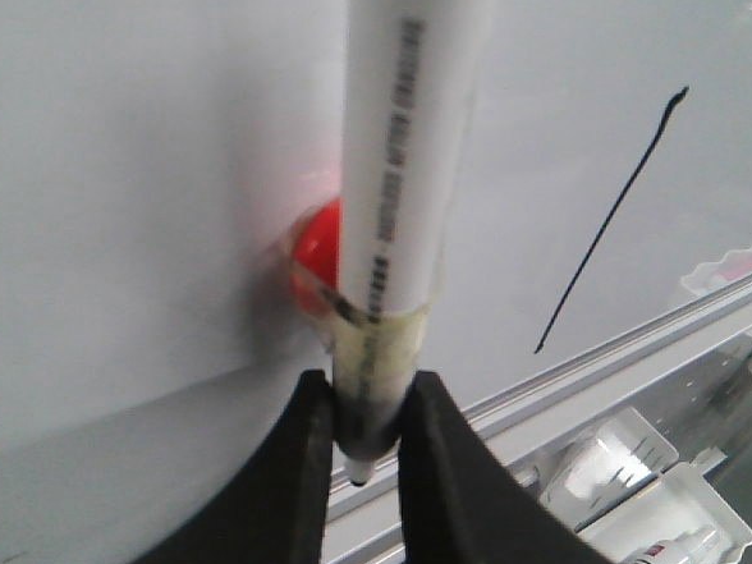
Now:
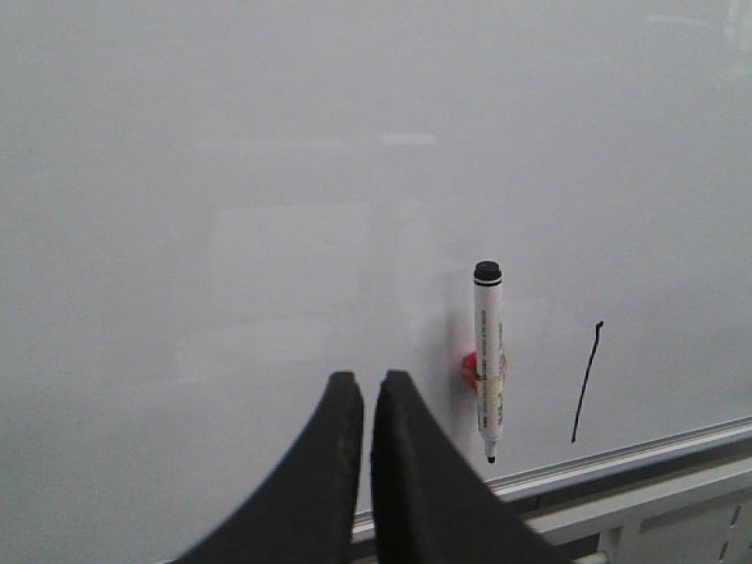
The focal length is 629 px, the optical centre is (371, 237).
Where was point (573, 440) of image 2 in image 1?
[539, 349]
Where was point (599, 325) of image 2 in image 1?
[676, 99]
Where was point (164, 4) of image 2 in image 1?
out of view
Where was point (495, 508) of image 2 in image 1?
on the gripper
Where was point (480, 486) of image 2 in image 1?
on the gripper
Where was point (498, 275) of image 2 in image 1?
out of view
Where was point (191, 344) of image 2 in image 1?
out of view
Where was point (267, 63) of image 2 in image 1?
out of view
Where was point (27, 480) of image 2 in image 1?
out of view
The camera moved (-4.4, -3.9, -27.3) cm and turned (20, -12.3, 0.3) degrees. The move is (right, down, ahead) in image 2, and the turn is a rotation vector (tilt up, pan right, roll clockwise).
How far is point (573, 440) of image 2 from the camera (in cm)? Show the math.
In image 1: (539, 349)
Lens distortion: small
Without the rotation = (539, 349) rotated by (-20, 12.3, -0.3) degrees = (736, 626)
Parallax in y = 626 - 440 = 186 px
Pixels from centre = 626 - 237 = 389 px
Depth = (focal length * move down - pixels from centre * move ahead) / parallax = (629 * (-3.9) - 389 * (-27.3)) / 186 = (-2453.1 - (-10619.7)) / 186 = 8166.6 / 186 = 43.9 cm
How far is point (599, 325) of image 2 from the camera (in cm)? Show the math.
In image 1: (676, 99)
Lens distortion: small
Without the rotation = (676, 99) rotated by (-20, 12.3, -0.3) degrees = (858, 316)
Parallax in x = 858 - 599 = 259 px
Pixels from centre = 858 - 371 = 487 px
Depth = (focal length * move right - pixels from centre * move ahead) / parallax = (629 * (-4.4) - 487 * (-27.3)) / 259 = (-2767.6 - (-13295.1)) / 259 = 10527.5 / 259 = 40.6 cm
